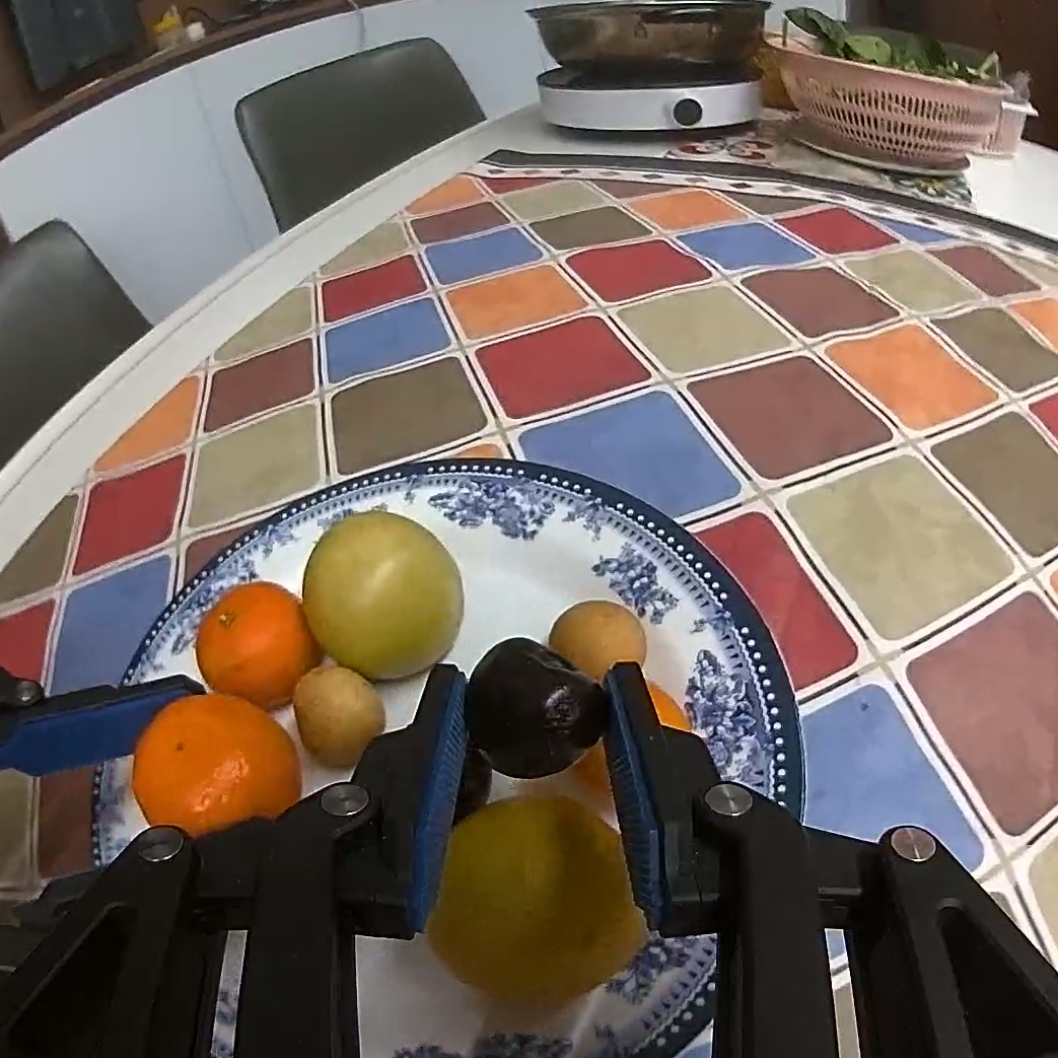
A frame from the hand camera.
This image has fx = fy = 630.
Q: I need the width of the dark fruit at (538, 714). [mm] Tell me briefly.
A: Best guess: 26 millimetres.
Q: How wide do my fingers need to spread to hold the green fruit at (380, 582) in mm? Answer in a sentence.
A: I'd estimate 48 millimetres.
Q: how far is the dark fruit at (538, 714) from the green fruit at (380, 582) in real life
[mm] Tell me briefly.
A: Approximately 72 millimetres.
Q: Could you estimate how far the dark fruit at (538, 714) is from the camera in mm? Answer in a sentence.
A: The depth is 109 millimetres.
